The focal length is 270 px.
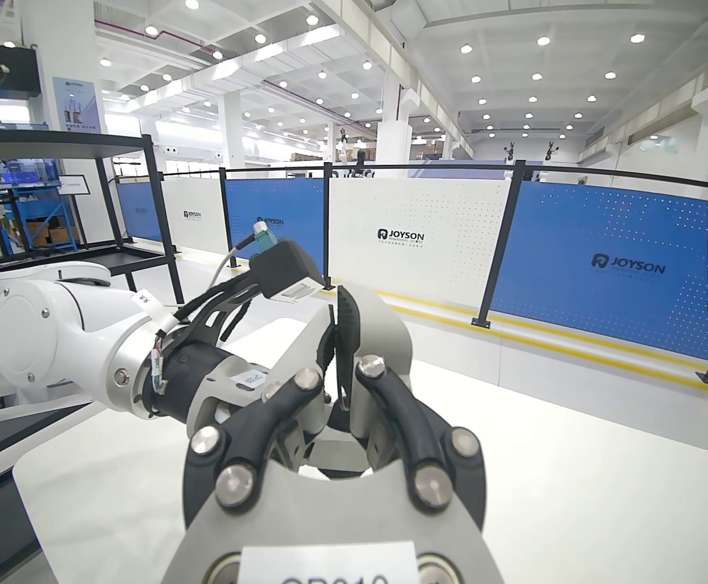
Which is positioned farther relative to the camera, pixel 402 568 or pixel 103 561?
pixel 103 561

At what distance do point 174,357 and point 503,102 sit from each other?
290.50 inches

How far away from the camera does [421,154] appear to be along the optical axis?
592.5cm

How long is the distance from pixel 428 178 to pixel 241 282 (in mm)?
1851

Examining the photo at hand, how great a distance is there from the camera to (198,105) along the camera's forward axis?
522.4cm

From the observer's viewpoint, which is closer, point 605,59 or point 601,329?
point 601,329

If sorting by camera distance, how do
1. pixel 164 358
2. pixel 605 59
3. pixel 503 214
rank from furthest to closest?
pixel 605 59
pixel 503 214
pixel 164 358

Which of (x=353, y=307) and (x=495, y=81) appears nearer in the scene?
(x=353, y=307)

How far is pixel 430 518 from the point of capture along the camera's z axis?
2.06 inches

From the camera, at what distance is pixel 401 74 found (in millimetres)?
4160

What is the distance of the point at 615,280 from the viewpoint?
59.79 inches

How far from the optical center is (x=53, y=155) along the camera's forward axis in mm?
668

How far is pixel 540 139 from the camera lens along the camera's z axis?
5.689 meters

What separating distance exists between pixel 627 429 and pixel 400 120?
511.7 centimetres

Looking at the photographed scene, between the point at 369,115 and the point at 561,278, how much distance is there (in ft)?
18.576

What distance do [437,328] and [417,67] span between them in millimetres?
4934

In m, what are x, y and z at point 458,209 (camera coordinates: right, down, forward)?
(0.750, -0.541, 1.735)

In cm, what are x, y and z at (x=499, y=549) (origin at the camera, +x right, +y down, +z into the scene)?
(17.5, 28.9, 28.6)

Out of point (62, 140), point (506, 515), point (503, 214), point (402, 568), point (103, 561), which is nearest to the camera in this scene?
point (402, 568)

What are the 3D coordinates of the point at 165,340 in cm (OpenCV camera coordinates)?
(-12.3, 3.3, 18.3)

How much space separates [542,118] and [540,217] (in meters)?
6.084

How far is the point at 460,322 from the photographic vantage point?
1.927 metres

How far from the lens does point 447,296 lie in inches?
77.76
